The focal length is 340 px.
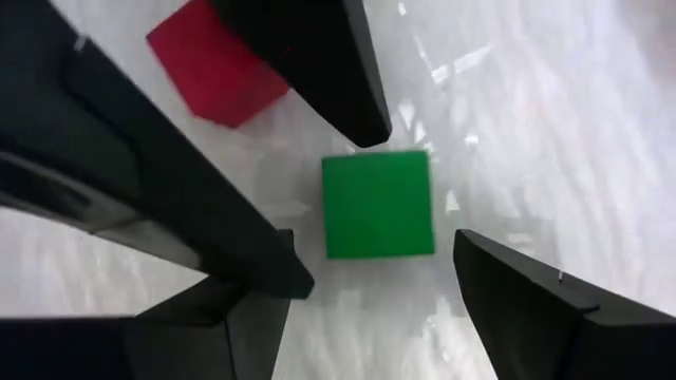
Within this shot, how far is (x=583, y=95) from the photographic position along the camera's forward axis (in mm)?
121

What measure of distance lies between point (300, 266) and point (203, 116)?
0.218 feet

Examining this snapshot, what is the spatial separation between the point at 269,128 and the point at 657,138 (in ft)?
0.457

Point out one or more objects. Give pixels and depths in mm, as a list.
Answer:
- red block (217, 68): 107 mm
- small green block (377, 204): 110 mm

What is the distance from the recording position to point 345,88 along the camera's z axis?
0.102 metres

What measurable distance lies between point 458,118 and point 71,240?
17.3 cm

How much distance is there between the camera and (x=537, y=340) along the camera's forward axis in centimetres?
6.7

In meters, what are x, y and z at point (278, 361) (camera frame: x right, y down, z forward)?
(-0.024, 0.068, 0.137)

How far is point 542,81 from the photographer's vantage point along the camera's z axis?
0.123 m

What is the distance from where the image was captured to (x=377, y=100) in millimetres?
102

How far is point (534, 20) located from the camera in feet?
0.407

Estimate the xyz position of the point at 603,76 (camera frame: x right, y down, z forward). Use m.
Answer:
(0.094, -0.041, 0.120)

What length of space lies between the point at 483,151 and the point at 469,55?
0.119 feet

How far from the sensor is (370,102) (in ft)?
0.335

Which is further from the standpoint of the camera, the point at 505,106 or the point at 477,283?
the point at 505,106

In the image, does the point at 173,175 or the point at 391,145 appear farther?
the point at 391,145

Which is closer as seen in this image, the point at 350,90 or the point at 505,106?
the point at 350,90

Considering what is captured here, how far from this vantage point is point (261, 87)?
11.8 cm
